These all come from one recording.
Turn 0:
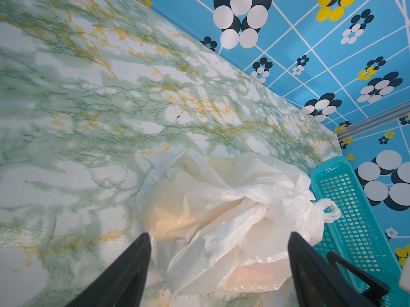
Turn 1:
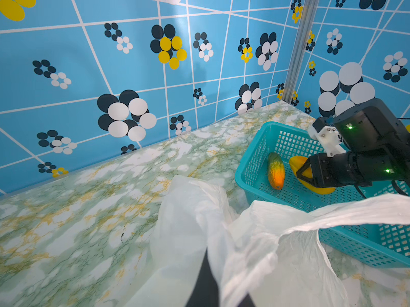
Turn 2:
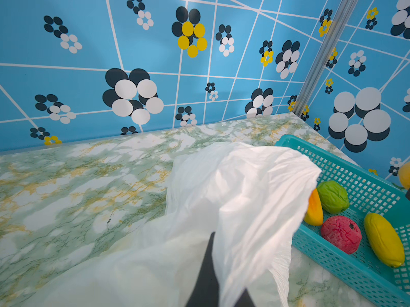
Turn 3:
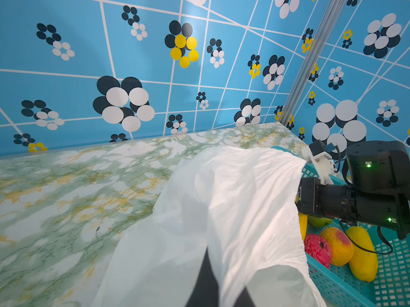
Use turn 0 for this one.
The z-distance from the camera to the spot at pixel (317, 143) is 64.2 cm.
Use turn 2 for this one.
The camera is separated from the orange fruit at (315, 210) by 38.3 cm.
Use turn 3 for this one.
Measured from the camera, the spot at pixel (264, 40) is 57.4 cm away.
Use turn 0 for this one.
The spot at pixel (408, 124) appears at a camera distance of 60.5 cm.
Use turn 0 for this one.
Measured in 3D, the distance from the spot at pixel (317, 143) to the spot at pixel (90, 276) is 73.4 cm.
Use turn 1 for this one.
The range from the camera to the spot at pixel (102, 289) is 34.3 cm.
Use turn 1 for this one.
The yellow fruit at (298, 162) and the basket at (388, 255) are 22.1 cm apart.
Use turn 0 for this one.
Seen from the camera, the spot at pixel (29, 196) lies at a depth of 21.8 cm.
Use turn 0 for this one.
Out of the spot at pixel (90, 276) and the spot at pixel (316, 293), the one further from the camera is the spot at pixel (90, 276).
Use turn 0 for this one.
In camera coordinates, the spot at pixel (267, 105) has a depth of 54.1 cm.
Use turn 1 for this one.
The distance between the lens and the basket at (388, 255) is 25.5 cm.
